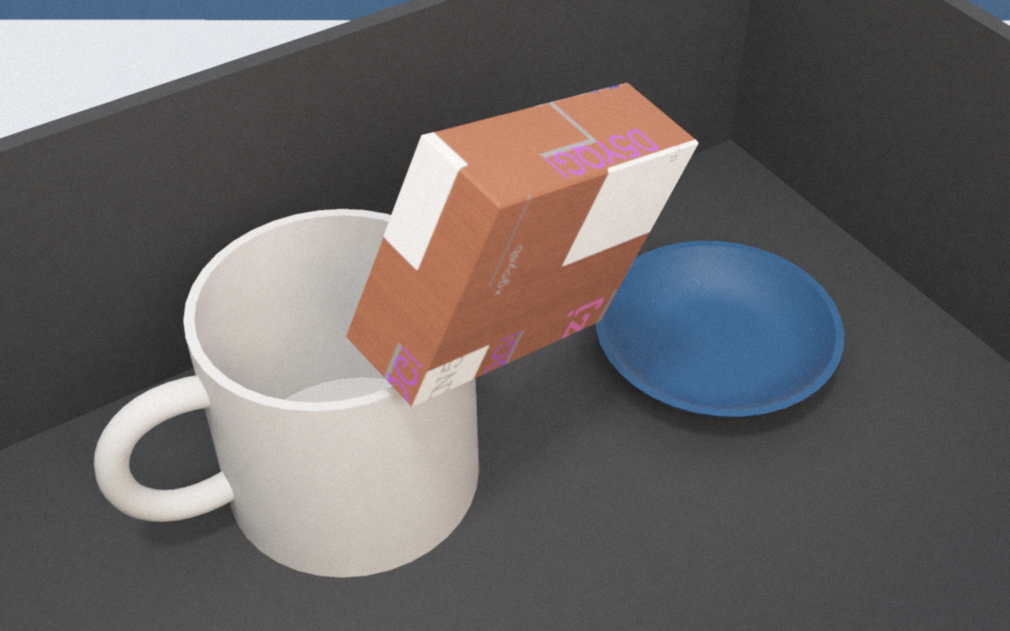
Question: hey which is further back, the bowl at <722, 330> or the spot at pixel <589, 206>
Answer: the bowl at <722, 330>

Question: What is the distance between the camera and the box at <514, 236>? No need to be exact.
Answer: about 0.32 meters

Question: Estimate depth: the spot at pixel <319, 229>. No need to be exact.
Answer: about 0.42 meters

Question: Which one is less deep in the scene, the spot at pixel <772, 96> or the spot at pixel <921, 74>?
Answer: the spot at pixel <921, 74>

